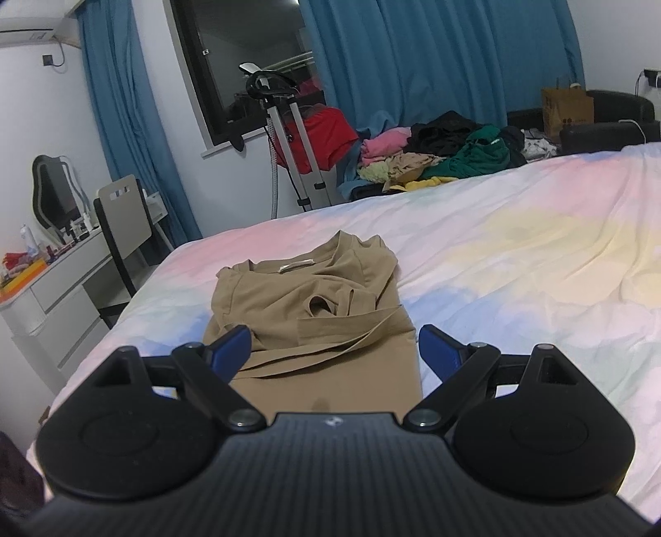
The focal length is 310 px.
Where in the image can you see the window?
(224, 79)

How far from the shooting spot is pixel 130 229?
1202mm

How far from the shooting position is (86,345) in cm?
89.7

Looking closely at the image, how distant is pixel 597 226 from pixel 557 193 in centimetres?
12.5

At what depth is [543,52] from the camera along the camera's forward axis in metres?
1.179

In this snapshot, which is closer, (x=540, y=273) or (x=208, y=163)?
(x=540, y=273)

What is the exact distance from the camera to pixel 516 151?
1.016 m

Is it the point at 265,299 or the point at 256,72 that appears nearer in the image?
the point at 265,299

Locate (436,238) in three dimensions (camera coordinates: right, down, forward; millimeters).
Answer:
(147, -27, 439)

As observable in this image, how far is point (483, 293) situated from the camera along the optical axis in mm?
316

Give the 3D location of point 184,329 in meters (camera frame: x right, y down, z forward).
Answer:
(-0.227, 0.108, 0.412)

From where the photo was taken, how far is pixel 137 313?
485 millimetres

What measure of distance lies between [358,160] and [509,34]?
3.868ft

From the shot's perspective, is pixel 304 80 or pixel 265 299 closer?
pixel 265 299

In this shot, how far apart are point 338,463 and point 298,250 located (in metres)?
0.498

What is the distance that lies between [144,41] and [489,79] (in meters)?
2.055

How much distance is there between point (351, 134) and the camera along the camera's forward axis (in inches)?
48.91

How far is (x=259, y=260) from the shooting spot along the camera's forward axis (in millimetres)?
545
